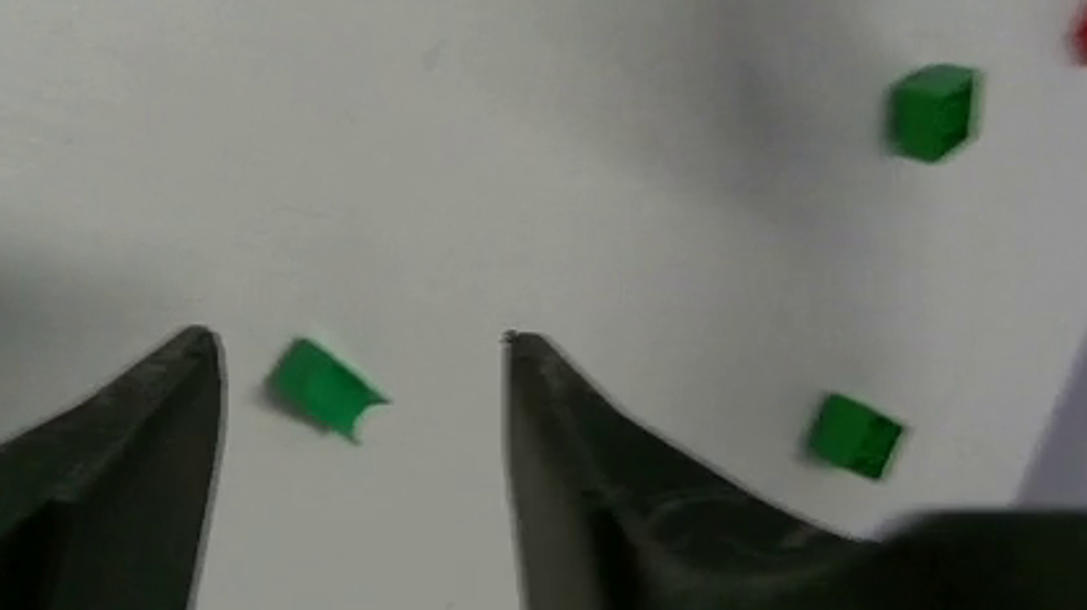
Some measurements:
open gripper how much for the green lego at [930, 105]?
About 0.039m.
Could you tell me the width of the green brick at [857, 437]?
About 0.031m.
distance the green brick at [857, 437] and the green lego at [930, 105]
About 0.155m.
